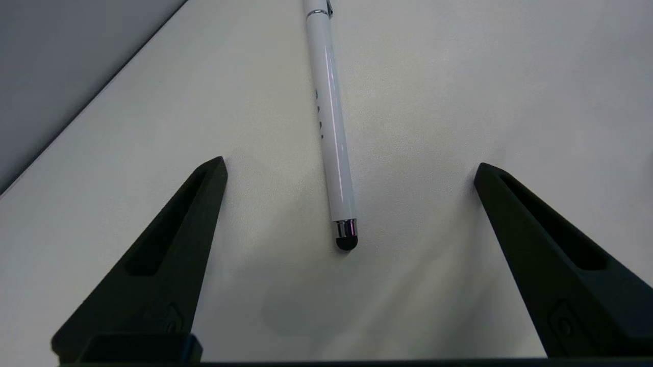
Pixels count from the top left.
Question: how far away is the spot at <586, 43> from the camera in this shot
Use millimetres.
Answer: Close to 124mm.

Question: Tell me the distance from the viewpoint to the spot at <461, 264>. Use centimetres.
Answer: Maybe 11.4cm.

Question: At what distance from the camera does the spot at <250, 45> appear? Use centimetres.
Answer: The camera is 11.8cm from the spot at <250, 45>.

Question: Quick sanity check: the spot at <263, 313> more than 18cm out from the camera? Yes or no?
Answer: no

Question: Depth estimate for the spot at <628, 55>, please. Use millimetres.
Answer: Maybe 125mm.

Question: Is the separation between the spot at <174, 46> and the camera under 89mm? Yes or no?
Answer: no

